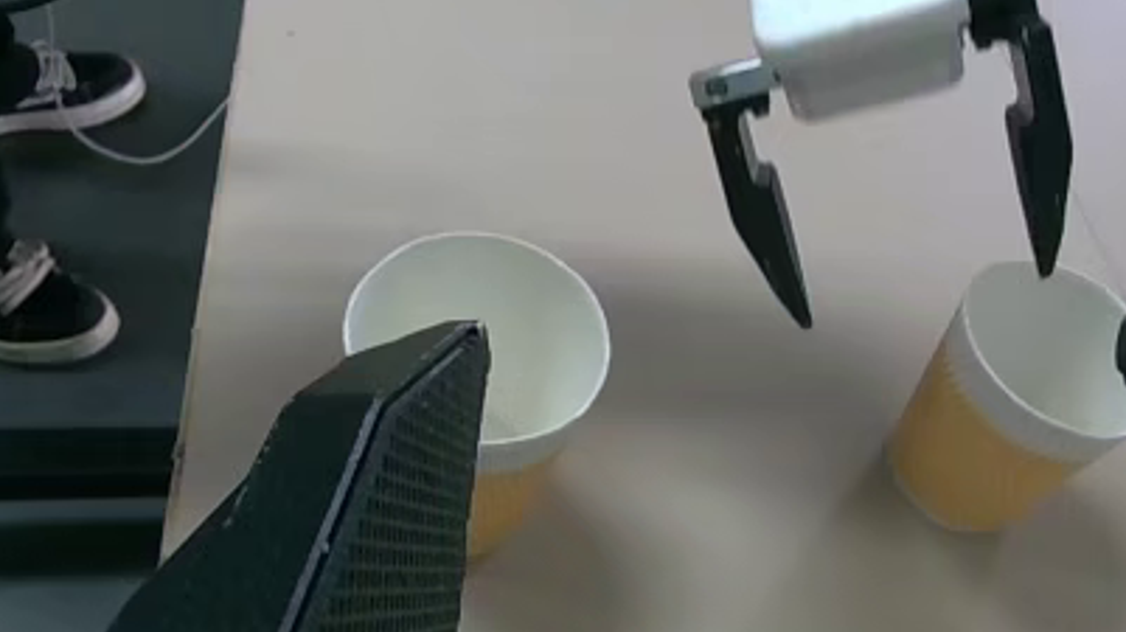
length the paper cup at column 1048, row 366 please
Measure in mm. No need to be exact. Return JSON.
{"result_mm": 102}
I'm about to grab the paper cup at column 1048, row 366. How wide is it, in mm? No need to be exact. Return JSON.
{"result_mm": 60}
